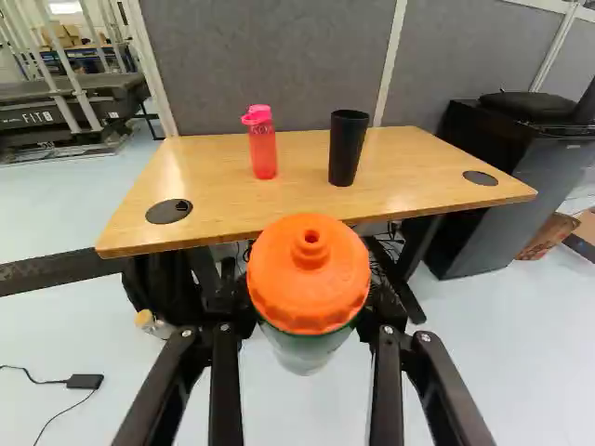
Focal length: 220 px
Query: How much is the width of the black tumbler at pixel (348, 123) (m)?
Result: 0.073 metres
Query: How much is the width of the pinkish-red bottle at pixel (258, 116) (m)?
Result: 0.062 metres
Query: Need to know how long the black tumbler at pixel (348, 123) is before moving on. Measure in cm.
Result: 18.5 centimetres
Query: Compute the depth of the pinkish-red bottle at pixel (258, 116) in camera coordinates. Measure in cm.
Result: 50.6 centimetres
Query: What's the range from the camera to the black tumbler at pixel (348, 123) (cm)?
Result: 47.8 centimetres
